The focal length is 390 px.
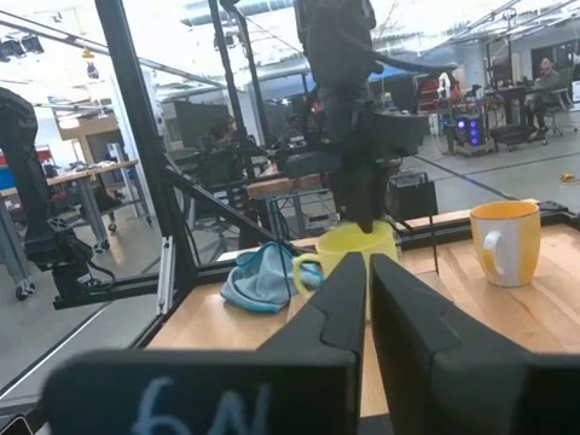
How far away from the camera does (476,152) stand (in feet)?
15.413

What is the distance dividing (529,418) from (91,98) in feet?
15.845

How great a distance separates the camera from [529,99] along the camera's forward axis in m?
4.513

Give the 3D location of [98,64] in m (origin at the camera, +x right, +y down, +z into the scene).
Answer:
(-1.935, -1.555, 4.170)

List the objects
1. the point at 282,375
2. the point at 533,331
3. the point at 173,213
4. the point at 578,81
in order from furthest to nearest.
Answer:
the point at 578,81 → the point at 173,213 → the point at 533,331 → the point at 282,375

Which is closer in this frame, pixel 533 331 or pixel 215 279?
pixel 533 331

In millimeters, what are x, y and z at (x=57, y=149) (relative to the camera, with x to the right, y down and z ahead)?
(-2306, -682, 4128)

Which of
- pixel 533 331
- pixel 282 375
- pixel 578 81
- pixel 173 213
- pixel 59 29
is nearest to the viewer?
pixel 282 375

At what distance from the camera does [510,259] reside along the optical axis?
502 millimetres

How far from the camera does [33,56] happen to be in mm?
4045

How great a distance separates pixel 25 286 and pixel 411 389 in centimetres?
404.4

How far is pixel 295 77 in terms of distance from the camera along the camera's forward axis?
13.387ft

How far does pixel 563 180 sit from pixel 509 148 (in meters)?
1.488

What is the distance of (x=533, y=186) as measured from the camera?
3.282 m

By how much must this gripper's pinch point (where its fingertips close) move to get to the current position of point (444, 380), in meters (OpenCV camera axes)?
(0.001, 0.004, -0.055)

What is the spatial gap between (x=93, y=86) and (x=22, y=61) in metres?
0.630

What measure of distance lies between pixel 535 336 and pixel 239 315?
0.402 m

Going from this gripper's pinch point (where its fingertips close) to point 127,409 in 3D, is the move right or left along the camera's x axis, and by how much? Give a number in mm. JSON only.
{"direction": "left", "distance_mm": 36}

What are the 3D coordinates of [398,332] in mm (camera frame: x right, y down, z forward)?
(21, 22, 74)

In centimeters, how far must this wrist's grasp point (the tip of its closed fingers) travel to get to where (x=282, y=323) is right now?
46.6

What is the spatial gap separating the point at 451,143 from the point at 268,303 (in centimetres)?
471.0

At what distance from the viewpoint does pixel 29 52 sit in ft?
13.213

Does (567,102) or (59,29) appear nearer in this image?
(59,29)

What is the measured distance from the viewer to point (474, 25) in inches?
174.01

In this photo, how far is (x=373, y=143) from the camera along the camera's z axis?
41.8 centimetres

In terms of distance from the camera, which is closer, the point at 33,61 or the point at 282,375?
the point at 282,375

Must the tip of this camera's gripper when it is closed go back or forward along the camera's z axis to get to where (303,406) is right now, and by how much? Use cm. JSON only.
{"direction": "back", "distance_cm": 7.1}
